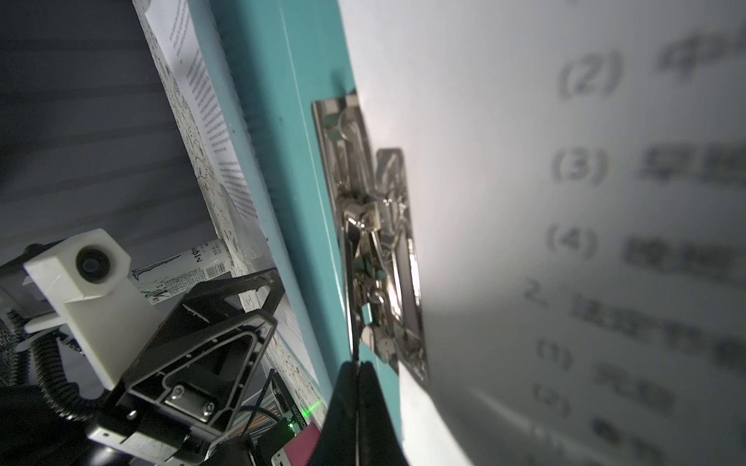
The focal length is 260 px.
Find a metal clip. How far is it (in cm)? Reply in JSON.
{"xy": [366, 181], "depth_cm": 7.5}
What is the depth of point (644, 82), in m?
0.031
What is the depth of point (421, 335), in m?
0.079
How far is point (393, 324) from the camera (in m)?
0.090
